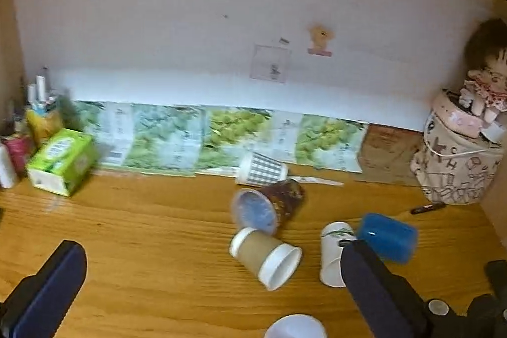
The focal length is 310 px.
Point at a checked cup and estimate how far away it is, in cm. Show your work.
Location: (260, 168)
Edge pixels: (238, 167), (287, 174)
Apparent size = sqrt((287 - 238)^2 + (174 - 167)^2) = 49 px
True size: about 9.1 cm
Distance from the camera = focal length * true size / apparent size = 310 * 9.1 / 49 = 57.6 cm
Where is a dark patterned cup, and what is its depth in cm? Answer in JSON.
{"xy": [267, 208], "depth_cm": 44.3}
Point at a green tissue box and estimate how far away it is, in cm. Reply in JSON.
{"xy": [61, 162], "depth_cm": 51.3}
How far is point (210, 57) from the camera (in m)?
0.56
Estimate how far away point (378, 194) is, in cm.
56.8
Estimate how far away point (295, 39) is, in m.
0.52
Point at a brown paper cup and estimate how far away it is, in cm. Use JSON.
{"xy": [265, 257], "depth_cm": 38.0}
